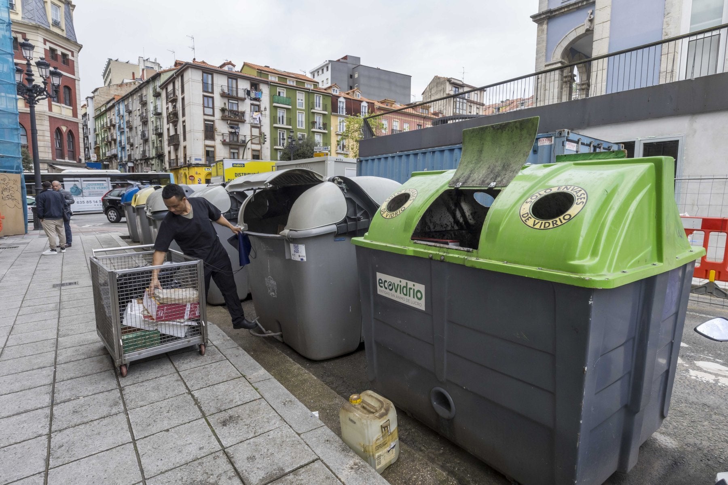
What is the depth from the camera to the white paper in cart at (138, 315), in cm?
339.3
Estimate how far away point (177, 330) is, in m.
3.588
